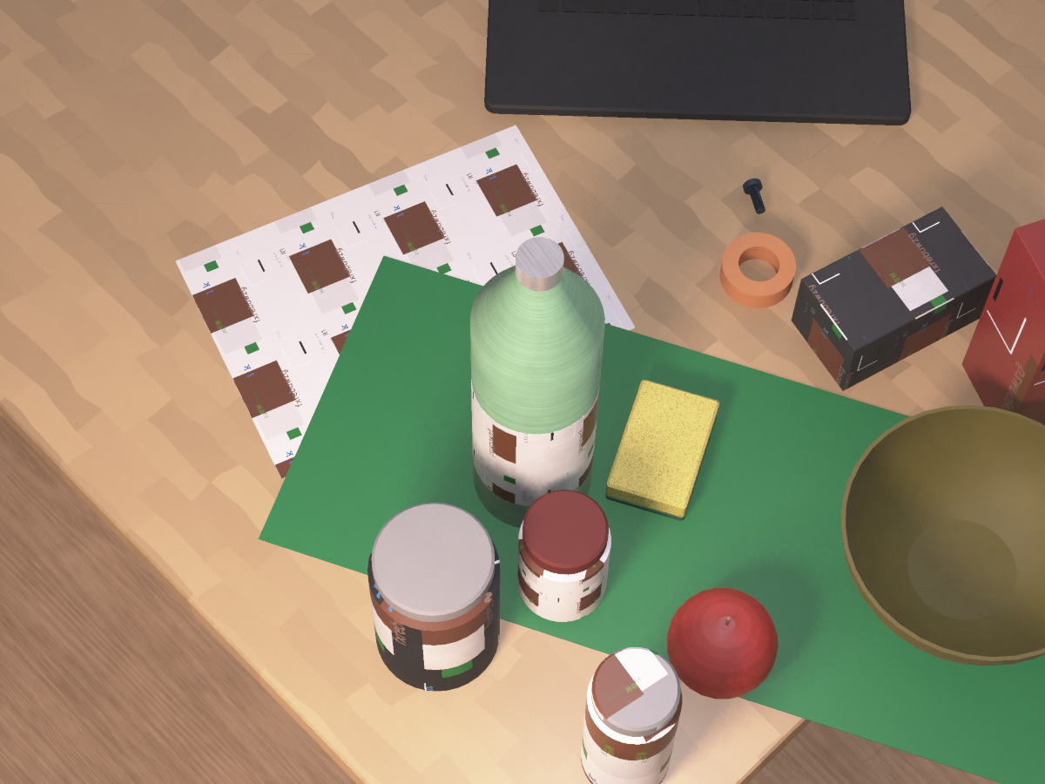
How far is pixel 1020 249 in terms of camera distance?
1514 mm

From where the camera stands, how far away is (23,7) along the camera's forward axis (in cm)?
183.4

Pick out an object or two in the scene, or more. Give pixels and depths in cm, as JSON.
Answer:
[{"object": "sponge", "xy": [662, 449], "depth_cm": 161.9}, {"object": "bowl", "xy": [953, 533], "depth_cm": 161.3}]

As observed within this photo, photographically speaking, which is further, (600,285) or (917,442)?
(600,285)

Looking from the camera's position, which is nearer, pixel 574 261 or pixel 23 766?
pixel 574 261

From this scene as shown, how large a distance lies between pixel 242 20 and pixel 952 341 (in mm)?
641

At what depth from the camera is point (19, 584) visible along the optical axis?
2.348 m

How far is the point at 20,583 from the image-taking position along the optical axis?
234.9 cm

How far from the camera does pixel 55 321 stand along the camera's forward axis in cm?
169.4

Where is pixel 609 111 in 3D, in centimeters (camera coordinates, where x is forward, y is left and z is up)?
(178.0, -7.0, 22.7)

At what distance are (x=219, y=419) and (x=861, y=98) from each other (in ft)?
1.909

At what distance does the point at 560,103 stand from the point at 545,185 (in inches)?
2.89

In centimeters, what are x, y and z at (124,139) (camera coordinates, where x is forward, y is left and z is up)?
(177.3, 32.2, 20.4)

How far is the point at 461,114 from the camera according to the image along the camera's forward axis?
178.9cm

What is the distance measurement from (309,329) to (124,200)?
0.192 metres

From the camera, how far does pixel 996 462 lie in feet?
5.285

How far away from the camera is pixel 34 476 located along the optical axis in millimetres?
2408
